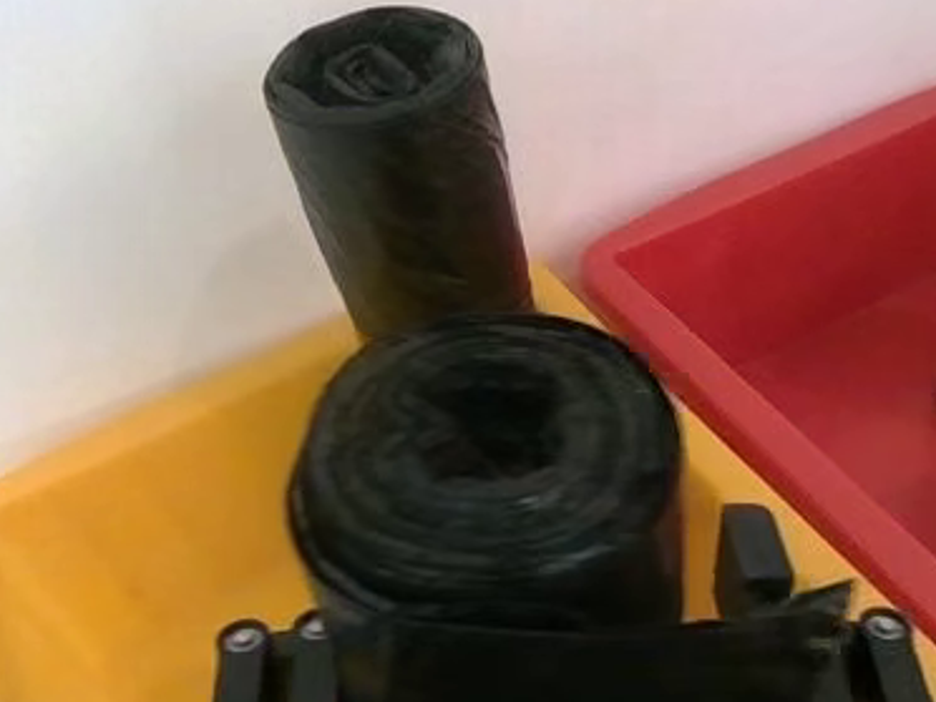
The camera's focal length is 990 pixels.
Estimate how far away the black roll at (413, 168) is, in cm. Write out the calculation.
True span ≈ 4.0 cm
Endpoints: (301, 194), (505, 147)
Apparent span = √((505 - 301)² + (194 - 147)²) = 209 px
Depth = focal length × true span / apparent span = 990 × 4.0 / 209 = 18.9 cm
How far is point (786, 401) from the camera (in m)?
0.336
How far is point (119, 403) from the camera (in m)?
0.289
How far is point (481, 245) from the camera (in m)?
0.198
